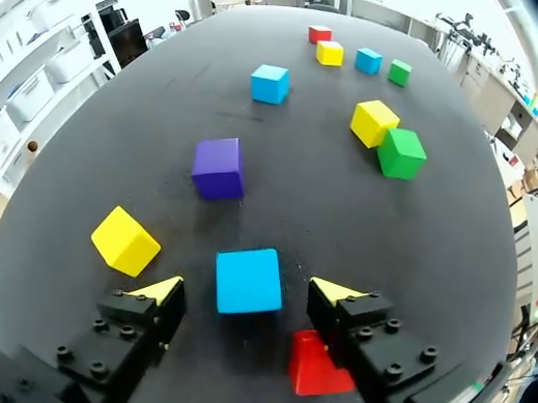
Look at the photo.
Prompt: Does the red cube seen at (317, 366) have to move farther from or closer to the camera to get to the yellow cube seen at (126, 241)?
Response: farther

Prompt: Ignoring left and right, is the purple cube seen at (217, 168) up or down from the blue cube seen at (248, 280) in the picture?
Response: up

Prompt: With the blue cube seen at (248, 280) as the fixed target, is the red cube seen at (317, 366) moved down or up in the image?
Response: up

